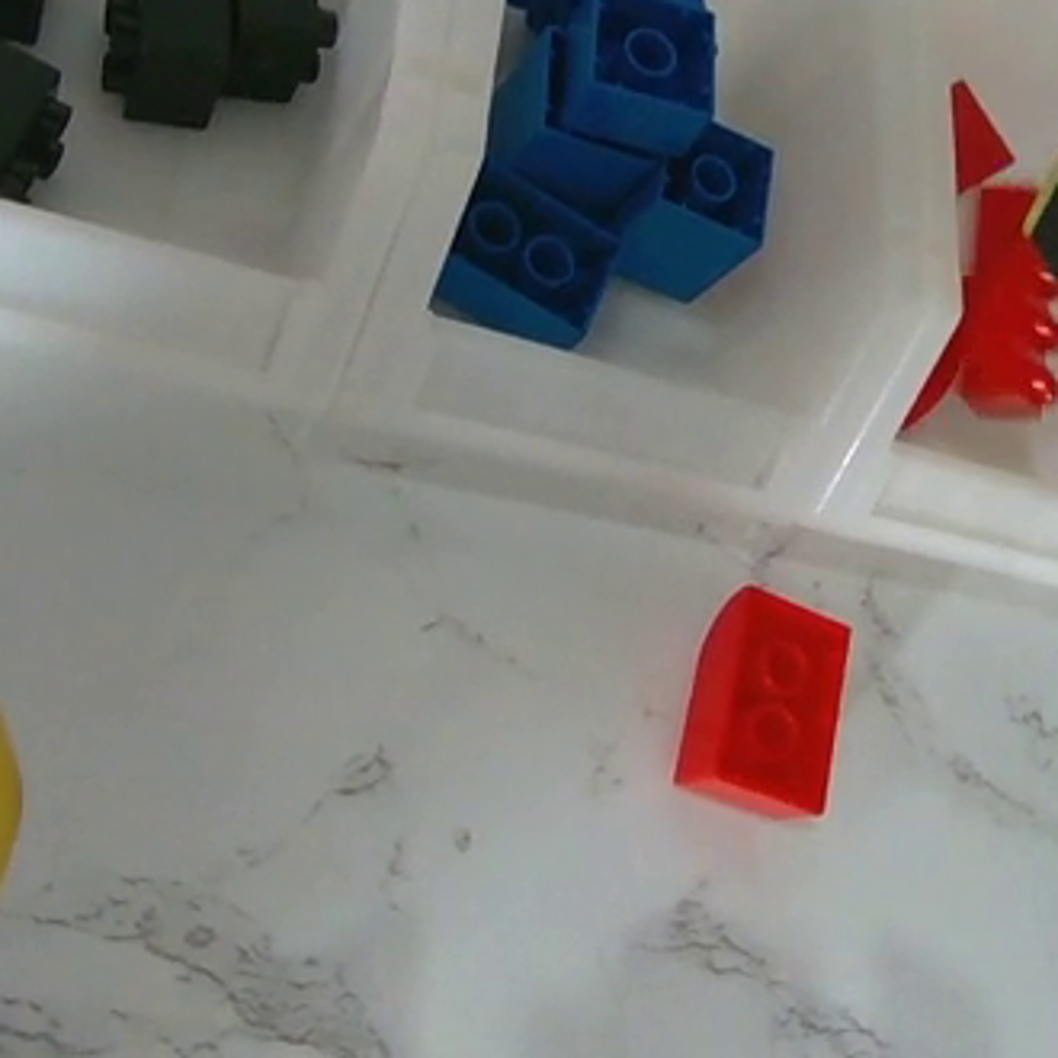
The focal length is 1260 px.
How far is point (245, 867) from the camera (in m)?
0.26
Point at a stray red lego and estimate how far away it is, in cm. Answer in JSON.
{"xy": [764, 703], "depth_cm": 30.2}
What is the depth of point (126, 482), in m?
0.27
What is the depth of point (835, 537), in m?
0.36
